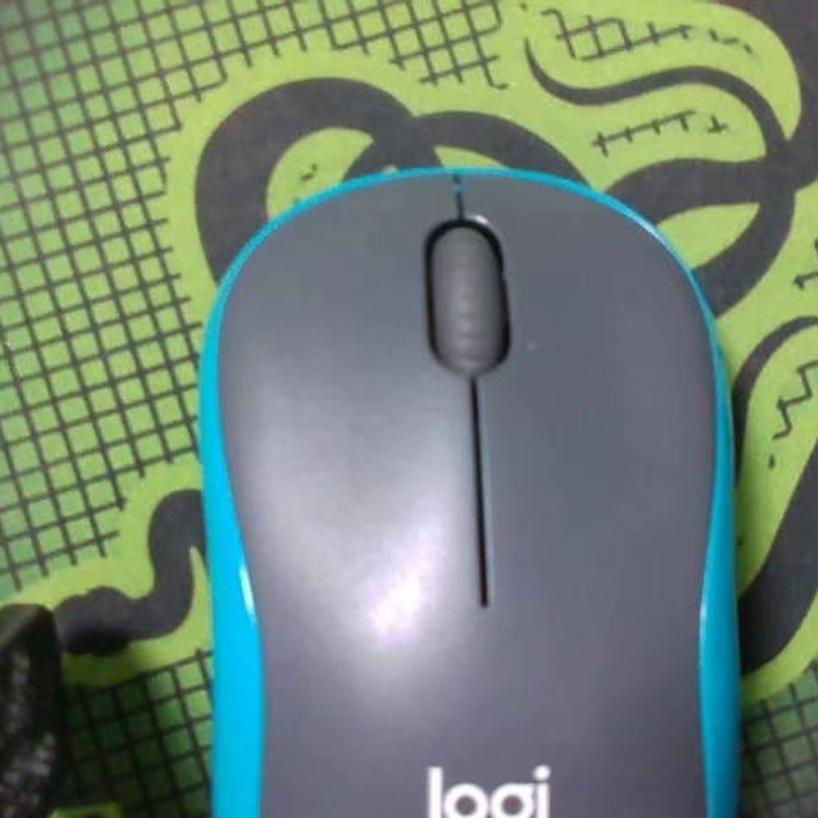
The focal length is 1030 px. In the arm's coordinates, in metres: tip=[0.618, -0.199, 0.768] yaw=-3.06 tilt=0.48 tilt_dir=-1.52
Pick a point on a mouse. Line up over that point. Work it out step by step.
Mouse: pixel (471, 513)
Going straight down, the gripper lands at: (442, 670)
Error right in the picture: about 0.001 m
Error up in the picture: about 0.019 m
Picture right, in the arm's axes = (cos(yaw), sin(yaw)) = (cos(-3.06), sin(-3.06)) = (-0.997, -0.082)
Picture up, in the arm's axes = (-sin(yaw), cos(yaw)) = (0.082, -0.997)
Move = error right * picture right + error up * picture up = 0.001 * (-0.997, -0.082) + 0.019 * (0.082, -0.997) = (0.001, -0.019) m
Target = tip + move = (0.618, -0.199) + (0.001, -0.019) = (0.619, -0.218) m
Distance to move = sqrt(0.001^2 + (-0.019)^2) = 0.019 m
Lined up to begin with (within 0.02 m)? 0.019 < 0.02, so yes
